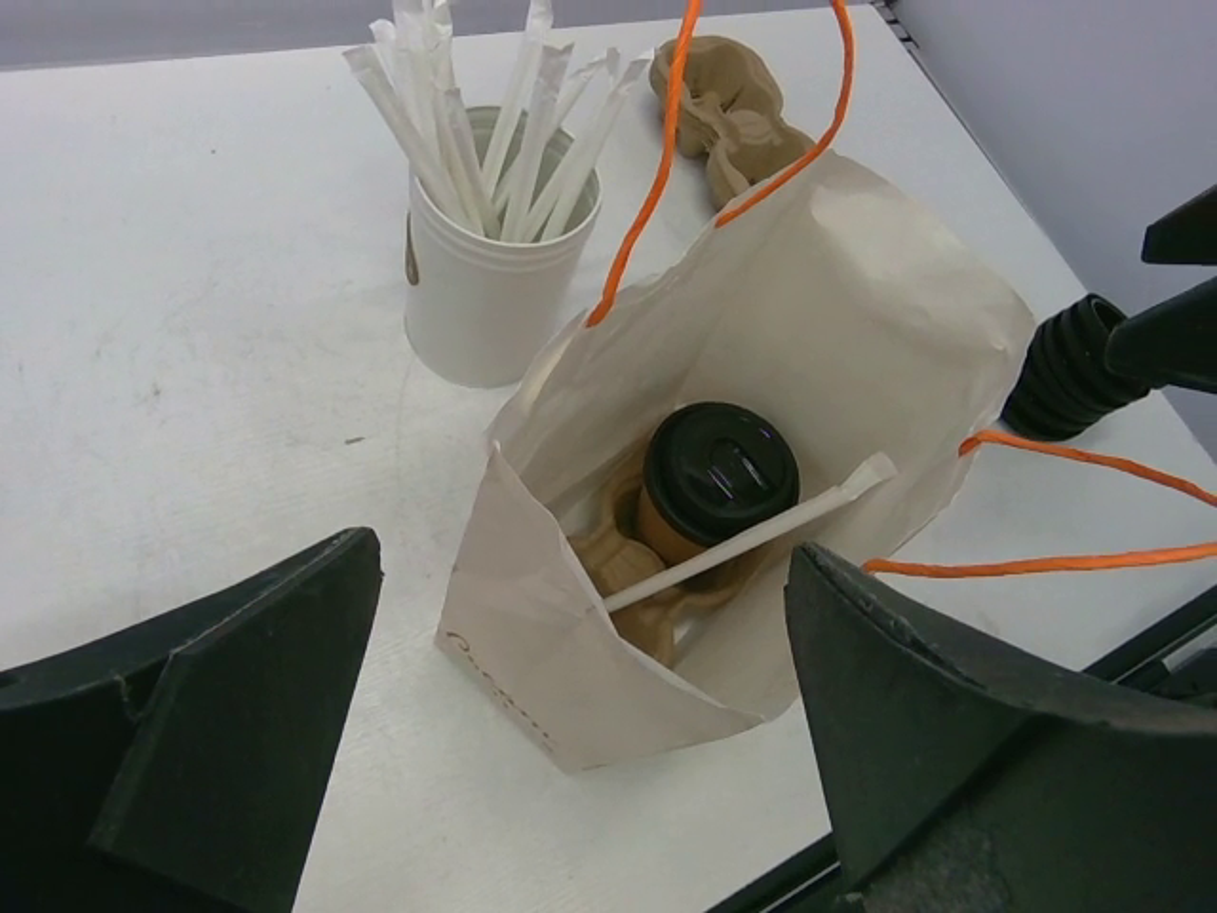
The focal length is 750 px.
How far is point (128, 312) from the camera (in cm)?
48.4
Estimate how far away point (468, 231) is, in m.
0.39
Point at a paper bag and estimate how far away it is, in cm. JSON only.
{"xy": [830, 312], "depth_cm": 35.8}
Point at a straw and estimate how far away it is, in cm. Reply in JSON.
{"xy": [877, 466], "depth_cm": 35.2}
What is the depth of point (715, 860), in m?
0.44
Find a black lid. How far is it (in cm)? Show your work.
Pixel: (719, 474)
Endpoints: (653, 499), (781, 435)
Size in pixels = √((781 - 653)² + (499 - 435)²) = 143 px
Real size ≈ 8.2 cm
Depth = focal length · real size / size in pixels = 750 · 8.2 / 143 = 43.0 cm
